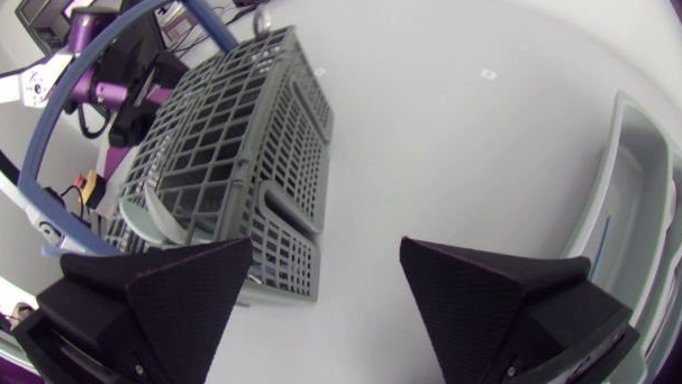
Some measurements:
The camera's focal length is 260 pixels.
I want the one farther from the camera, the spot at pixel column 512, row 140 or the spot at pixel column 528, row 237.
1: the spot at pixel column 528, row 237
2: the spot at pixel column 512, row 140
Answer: 2: the spot at pixel column 512, row 140
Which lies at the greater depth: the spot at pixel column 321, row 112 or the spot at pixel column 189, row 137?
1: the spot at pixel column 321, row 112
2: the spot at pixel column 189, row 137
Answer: 1: the spot at pixel column 321, row 112
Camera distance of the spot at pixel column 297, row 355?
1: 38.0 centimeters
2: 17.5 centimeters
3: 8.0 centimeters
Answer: 2: 17.5 centimeters
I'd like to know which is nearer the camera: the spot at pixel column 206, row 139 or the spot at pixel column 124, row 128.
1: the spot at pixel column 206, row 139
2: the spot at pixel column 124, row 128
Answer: 1: the spot at pixel column 206, row 139
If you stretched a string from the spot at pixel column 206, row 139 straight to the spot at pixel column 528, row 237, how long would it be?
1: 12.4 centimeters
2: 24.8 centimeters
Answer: 2: 24.8 centimeters
